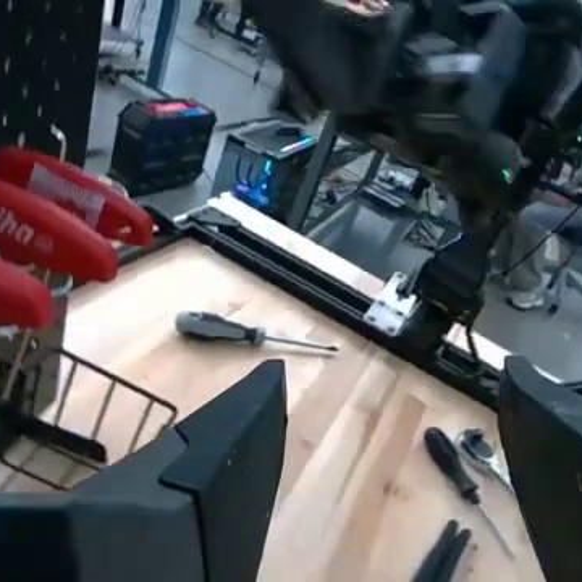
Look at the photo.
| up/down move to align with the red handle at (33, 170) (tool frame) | 1.1 inches up |
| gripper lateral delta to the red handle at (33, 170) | 5.8 inches left |
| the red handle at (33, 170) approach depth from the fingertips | 5.3 inches |
